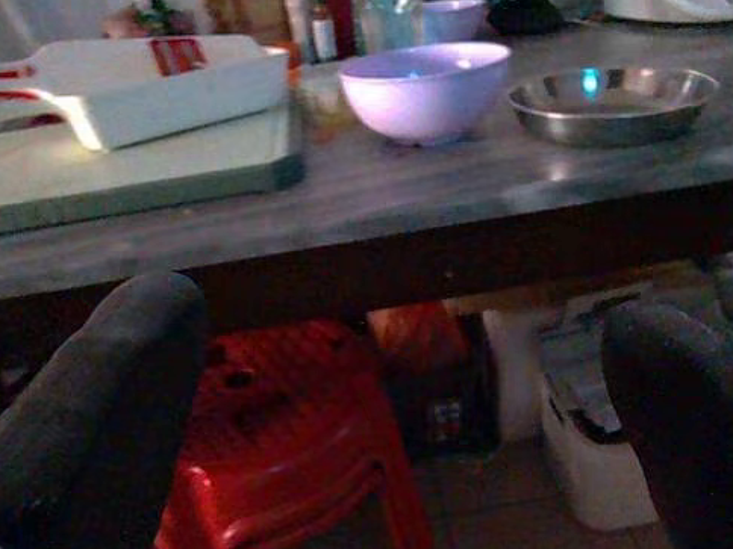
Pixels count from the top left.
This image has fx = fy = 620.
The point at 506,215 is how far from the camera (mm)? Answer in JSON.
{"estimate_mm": 406}

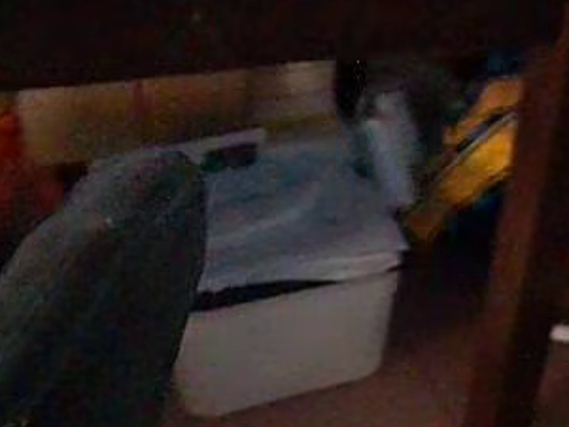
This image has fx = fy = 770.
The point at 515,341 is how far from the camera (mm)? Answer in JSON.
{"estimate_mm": 854}

